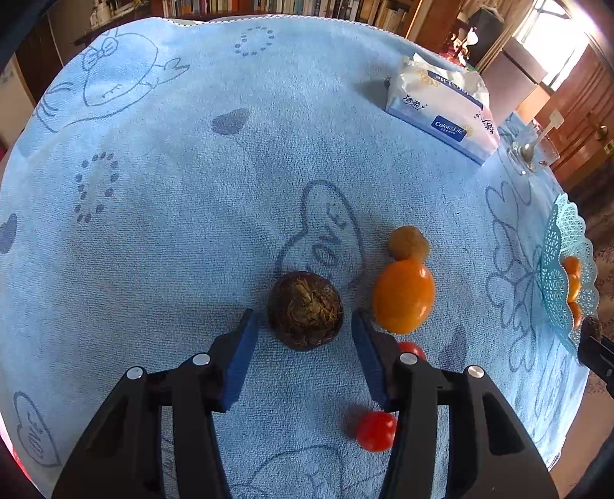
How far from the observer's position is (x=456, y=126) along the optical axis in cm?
17.1

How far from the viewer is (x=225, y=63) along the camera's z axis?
7.48 inches

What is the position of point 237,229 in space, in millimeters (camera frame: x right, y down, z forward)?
(-41, -14, 140)

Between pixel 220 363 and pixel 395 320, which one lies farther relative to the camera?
pixel 395 320

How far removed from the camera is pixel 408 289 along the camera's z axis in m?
0.116

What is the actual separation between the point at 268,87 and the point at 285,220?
14.3 centimetres

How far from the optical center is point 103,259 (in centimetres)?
11.7

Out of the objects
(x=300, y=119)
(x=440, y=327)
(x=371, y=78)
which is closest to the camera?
(x=440, y=327)

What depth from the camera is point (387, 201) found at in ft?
0.531

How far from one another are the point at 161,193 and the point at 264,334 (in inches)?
4.56

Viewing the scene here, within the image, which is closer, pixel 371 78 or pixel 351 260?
pixel 351 260

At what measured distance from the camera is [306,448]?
0.106 m

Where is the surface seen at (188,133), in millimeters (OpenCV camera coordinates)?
(-93, -96, 155)

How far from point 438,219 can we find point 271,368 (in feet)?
0.530

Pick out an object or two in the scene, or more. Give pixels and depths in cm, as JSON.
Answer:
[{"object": "orange fruit", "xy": [402, 295], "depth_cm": 11.5}, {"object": "dark brown round fruit", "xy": [305, 310], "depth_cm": 11.0}, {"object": "small tan fruit", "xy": [408, 243], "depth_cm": 13.5}]

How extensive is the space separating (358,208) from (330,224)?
25 millimetres

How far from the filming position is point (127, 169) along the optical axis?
13.7 centimetres

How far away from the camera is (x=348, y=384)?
0.402 ft
